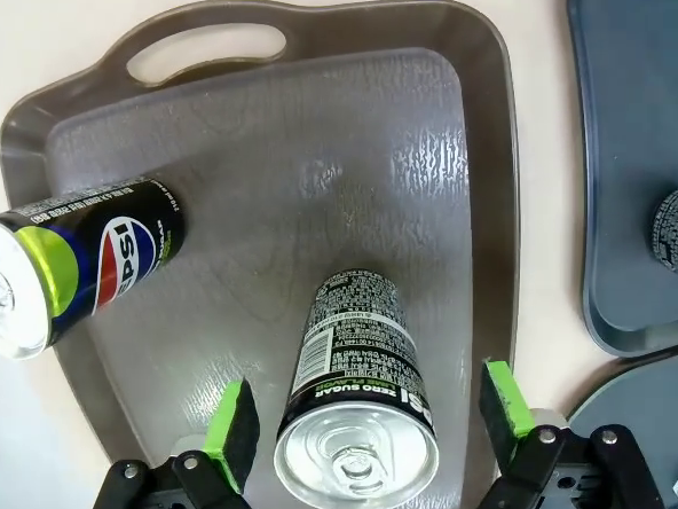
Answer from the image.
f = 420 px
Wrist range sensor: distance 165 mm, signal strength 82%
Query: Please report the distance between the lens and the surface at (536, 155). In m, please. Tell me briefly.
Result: The surface at (536, 155) sits about 0.202 m away.
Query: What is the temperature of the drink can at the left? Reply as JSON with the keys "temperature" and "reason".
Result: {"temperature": null, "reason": "I can't tell a can's temperature from a photo."}
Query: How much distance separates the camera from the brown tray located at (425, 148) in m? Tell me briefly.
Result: Around 0.202 m.
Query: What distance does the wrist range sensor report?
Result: 165 mm
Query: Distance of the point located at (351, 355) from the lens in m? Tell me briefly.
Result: Depth: 0.135 m.
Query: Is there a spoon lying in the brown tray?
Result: No, there is no spoon in the brown tray.
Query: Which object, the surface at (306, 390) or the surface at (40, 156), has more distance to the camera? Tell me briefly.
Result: That would be the surface at (40, 156).
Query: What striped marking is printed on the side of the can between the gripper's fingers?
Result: A barcode
